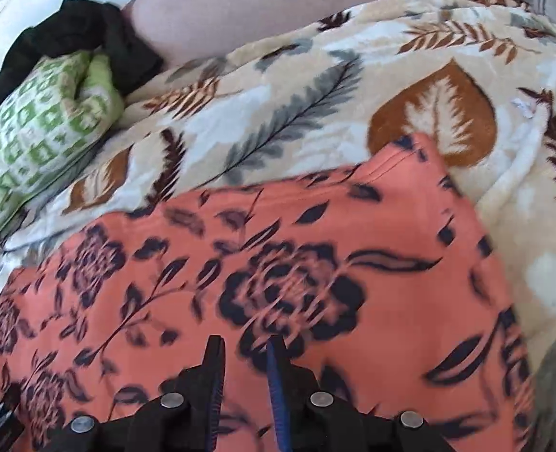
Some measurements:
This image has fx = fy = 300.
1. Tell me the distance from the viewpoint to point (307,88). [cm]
About 28.6cm.
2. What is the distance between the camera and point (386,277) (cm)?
I'd estimate 13.2cm.
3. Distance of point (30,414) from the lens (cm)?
13.9cm or so.
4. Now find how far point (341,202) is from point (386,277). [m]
About 0.061m.
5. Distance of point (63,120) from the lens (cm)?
32.4cm, roughly.
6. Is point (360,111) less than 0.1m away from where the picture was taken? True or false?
false
